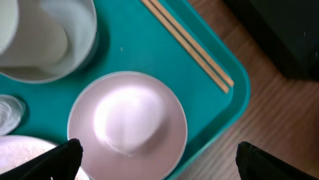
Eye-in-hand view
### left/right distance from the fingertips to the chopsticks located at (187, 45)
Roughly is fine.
0.04 metres right

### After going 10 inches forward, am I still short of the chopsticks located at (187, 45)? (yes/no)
no

